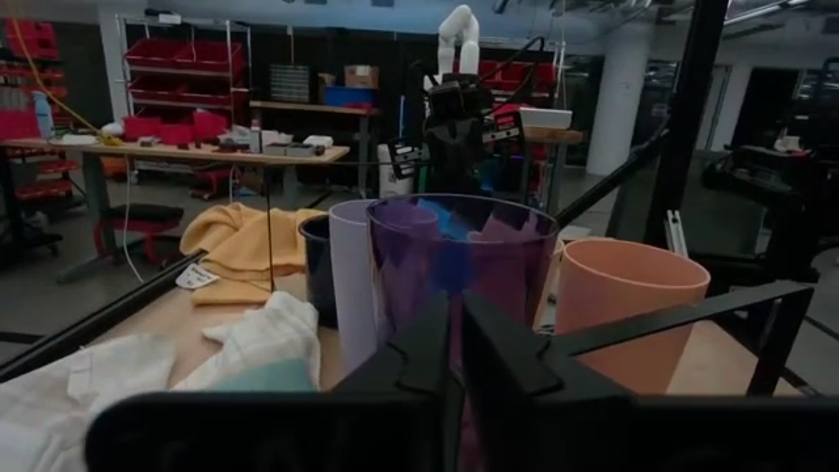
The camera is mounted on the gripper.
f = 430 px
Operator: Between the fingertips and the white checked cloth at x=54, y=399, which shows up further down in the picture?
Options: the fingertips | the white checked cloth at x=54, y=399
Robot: the white checked cloth at x=54, y=399
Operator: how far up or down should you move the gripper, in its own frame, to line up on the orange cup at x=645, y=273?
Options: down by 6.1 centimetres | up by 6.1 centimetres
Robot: down by 6.1 centimetres
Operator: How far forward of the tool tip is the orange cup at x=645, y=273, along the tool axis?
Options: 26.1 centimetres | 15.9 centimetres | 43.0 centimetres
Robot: 15.9 centimetres
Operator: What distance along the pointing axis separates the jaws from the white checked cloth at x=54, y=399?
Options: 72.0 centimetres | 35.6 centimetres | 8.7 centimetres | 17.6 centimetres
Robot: 17.6 centimetres
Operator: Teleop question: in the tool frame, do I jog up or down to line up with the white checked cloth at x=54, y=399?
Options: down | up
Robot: down
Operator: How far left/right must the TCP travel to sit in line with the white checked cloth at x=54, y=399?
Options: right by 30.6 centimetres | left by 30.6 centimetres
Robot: left by 30.6 centimetres
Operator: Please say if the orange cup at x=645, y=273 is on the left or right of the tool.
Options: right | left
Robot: right
